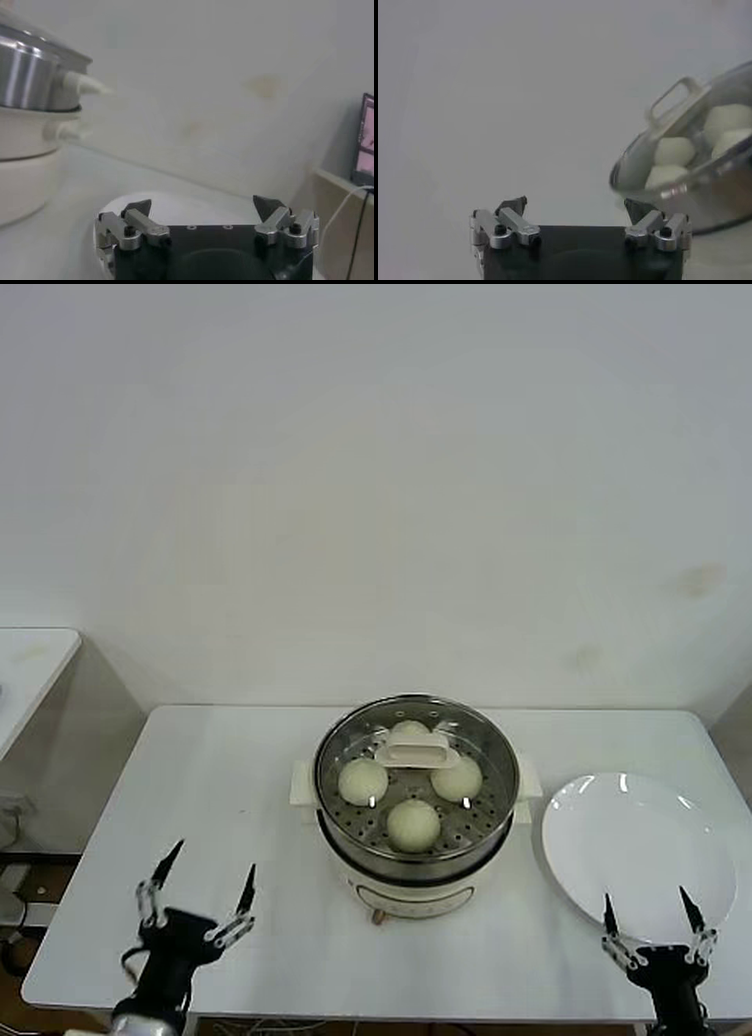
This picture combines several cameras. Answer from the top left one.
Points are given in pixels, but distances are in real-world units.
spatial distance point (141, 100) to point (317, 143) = 53cm
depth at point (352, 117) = 74cm
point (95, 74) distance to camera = 66cm
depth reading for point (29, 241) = 29cm
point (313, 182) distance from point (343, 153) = 13cm
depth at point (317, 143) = 74cm
